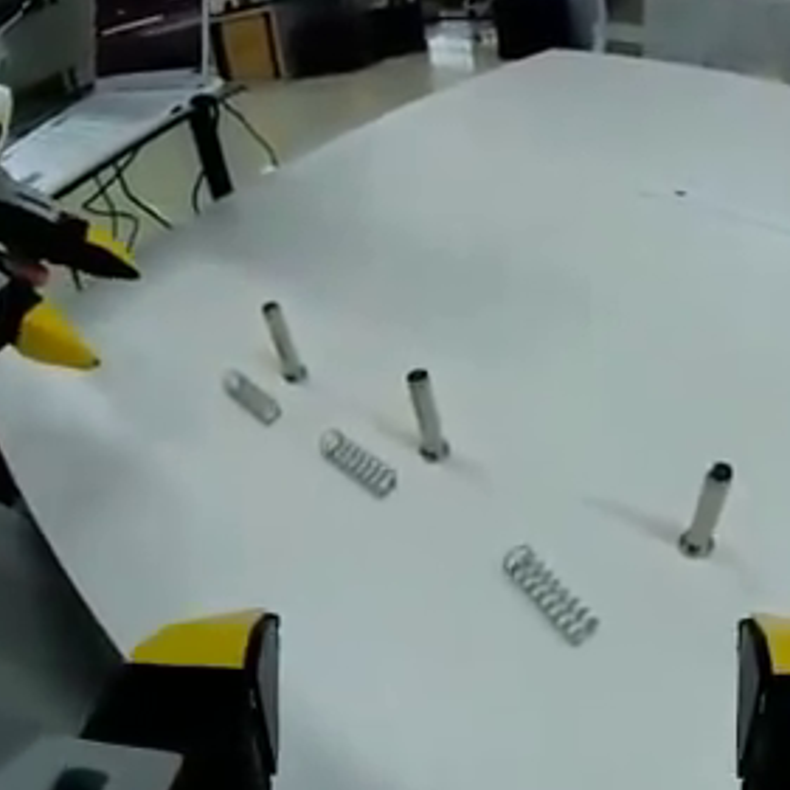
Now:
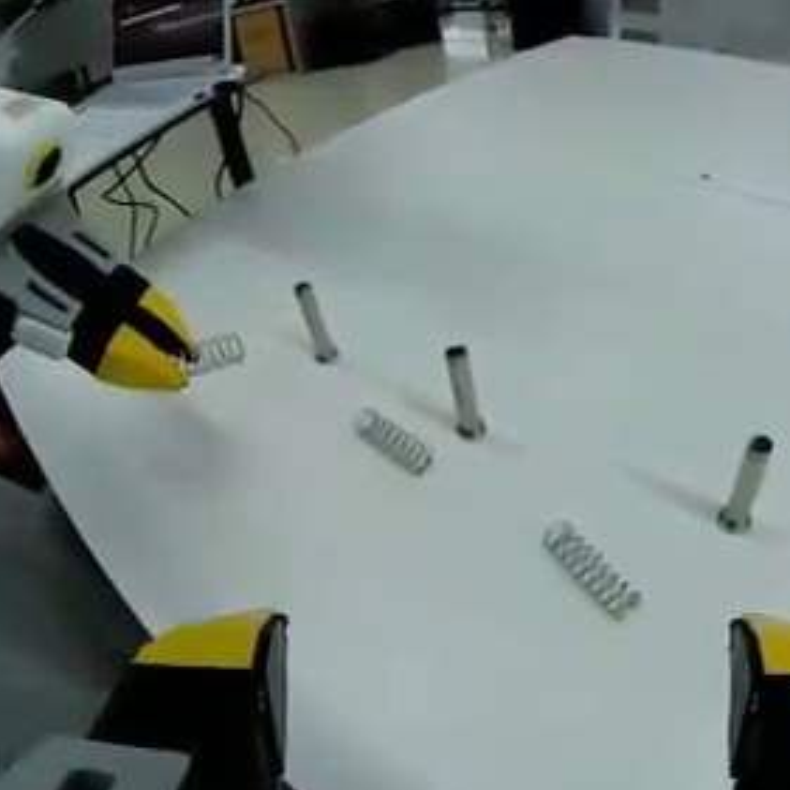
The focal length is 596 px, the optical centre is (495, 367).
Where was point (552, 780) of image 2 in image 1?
out of view
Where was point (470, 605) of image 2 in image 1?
[430, 628]
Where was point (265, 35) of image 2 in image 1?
[252, 43]
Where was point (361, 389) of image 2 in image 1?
[327, 409]
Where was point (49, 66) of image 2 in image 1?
[37, 69]
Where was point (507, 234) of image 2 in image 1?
[479, 252]
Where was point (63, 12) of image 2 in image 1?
[51, 16]
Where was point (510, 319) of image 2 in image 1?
[478, 339]
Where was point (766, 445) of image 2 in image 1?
[726, 473]
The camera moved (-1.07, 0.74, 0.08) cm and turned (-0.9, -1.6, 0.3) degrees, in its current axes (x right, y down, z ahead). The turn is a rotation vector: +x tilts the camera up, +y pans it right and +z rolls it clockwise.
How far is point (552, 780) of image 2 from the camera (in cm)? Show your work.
Match in image 1: out of view, so can't triangulate
Depth by eye ≈ 19.0 cm
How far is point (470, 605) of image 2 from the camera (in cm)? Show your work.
Match in image 1: (430, 628)
Lens distortion: too large to triangulate
Depth by eye ≈ 25.4 cm
